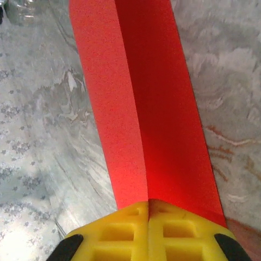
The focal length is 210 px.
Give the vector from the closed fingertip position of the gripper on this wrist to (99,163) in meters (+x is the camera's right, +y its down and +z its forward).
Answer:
(-0.036, -0.006, 0.102)

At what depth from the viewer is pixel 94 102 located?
15.9 centimetres

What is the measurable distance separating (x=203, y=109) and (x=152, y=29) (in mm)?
38

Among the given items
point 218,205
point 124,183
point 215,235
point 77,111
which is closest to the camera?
point 215,235

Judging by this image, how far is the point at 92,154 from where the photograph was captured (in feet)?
0.678

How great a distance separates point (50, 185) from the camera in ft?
1.835

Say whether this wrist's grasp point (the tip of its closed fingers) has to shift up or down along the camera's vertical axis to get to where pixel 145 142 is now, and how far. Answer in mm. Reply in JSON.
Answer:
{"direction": "up", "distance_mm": 31}

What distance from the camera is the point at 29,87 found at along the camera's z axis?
42.3 cm

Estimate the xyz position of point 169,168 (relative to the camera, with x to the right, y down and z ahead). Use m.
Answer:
(0.016, 0.016, 0.087)

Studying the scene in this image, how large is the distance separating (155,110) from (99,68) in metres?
0.063

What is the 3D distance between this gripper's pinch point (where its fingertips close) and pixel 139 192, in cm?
3.7

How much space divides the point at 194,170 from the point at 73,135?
0.599ft

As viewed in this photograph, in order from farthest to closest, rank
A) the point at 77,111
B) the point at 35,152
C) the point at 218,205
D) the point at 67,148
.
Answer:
the point at 35,152 > the point at 67,148 > the point at 77,111 > the point at 218,205

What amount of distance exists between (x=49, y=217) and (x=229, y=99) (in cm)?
75.2

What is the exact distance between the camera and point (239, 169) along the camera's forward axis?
7.1cm

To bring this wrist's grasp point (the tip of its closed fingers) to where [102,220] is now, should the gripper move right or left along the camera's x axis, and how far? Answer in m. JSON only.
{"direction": "left", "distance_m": 0.018}

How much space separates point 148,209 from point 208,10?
73 mm

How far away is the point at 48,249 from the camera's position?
0.691 meters

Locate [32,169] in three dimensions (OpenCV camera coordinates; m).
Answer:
(-0.304, 0.124, 0.685)

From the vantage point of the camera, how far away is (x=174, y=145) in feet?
0.278

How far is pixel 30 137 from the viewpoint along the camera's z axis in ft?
2.125

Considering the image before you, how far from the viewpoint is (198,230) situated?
0.064m

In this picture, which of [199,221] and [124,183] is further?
[124,183]

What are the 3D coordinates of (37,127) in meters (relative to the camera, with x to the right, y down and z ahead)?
(-0.203, -0.006, 0.480)

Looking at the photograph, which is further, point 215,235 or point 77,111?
point 77,111

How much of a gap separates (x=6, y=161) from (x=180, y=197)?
689 millimetres
